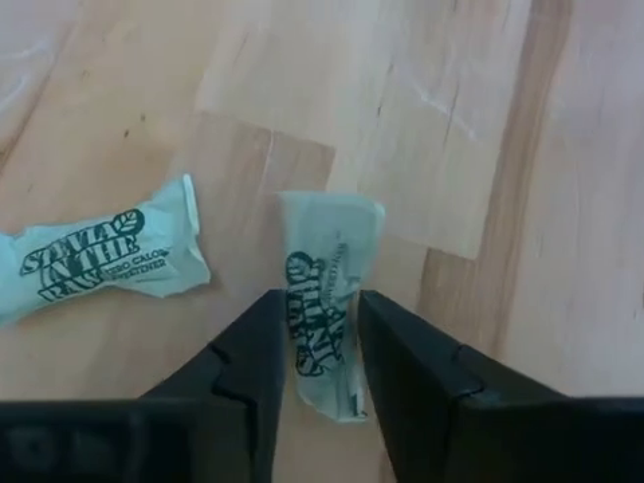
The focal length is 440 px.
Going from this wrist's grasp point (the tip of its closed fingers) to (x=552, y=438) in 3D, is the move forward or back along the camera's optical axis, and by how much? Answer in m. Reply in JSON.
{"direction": "back", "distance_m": 0.067}

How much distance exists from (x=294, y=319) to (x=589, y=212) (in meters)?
0.084

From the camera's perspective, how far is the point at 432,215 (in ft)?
0.389

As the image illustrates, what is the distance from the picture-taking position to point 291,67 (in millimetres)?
126

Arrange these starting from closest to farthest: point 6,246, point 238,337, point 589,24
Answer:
point 238,337, point 6,246, point 589,24

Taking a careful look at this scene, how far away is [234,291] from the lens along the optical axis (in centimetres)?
11.1

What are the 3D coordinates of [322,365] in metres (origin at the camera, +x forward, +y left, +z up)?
(0.103, 0.000, -0.029)

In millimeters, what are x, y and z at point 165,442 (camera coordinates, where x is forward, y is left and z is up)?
(35, 13, -17)

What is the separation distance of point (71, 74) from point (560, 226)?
0.143 m

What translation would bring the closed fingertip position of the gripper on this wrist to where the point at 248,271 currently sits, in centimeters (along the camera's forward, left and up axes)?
(0.2, 2.1, 1.0)

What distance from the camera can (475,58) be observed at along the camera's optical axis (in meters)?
0.130

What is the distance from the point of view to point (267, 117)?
12.2 centimetres

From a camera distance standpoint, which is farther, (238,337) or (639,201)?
(639,201)

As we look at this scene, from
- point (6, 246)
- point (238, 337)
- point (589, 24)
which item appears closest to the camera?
point (238, 337)

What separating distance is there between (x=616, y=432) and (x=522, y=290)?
3.21 inches

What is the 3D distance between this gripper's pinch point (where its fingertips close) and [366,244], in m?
0.019

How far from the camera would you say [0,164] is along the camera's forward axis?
0.114m

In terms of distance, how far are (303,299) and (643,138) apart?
105 mm

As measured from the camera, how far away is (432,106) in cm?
12.5

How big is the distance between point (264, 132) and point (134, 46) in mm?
48

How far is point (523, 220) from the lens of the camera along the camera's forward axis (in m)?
0.120

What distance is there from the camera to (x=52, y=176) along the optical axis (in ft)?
0.375

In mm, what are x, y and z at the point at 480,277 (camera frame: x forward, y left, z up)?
(116, -41, -9)

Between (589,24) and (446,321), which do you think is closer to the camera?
(446,321)

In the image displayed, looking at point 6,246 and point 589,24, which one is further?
point 589,24

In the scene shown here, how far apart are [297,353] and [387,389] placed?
0.086 ft

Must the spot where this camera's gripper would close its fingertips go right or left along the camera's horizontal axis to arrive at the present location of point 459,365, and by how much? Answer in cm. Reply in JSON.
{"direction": "right", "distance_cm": 1.9}
